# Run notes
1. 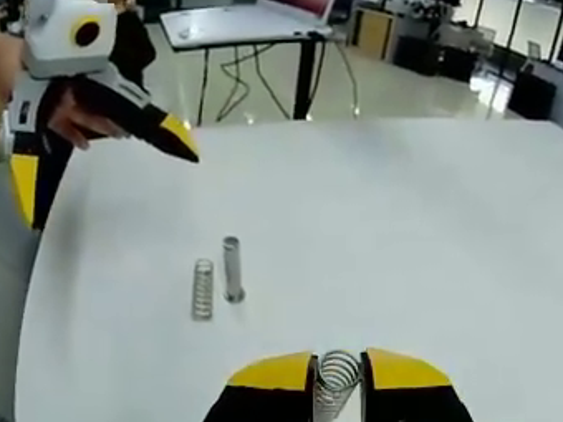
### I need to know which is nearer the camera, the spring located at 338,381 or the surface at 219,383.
The spring located at 338,381

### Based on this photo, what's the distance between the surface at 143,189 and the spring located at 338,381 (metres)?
0.341 m

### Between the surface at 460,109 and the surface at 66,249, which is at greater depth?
The surface at 460,109

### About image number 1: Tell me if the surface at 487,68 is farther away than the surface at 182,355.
Yes

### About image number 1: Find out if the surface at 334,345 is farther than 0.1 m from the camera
Yes

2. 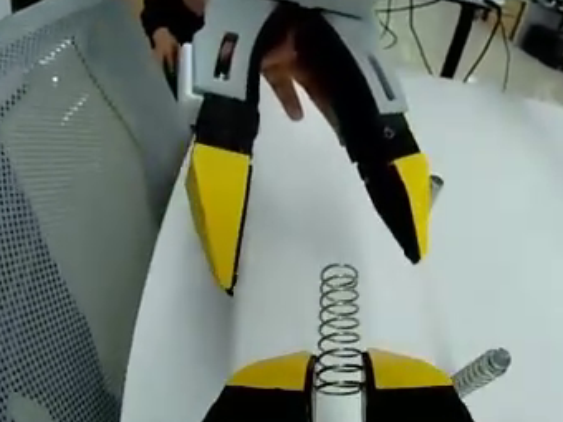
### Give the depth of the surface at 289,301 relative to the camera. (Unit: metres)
0.220 m

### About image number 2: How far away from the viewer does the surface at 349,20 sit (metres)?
0.156 m

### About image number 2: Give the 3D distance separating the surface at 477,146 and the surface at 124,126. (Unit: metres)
0.376 m

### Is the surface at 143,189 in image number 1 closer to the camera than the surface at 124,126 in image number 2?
No

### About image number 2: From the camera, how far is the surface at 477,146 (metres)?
0.367 m

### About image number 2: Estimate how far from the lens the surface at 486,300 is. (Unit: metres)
0.222 m

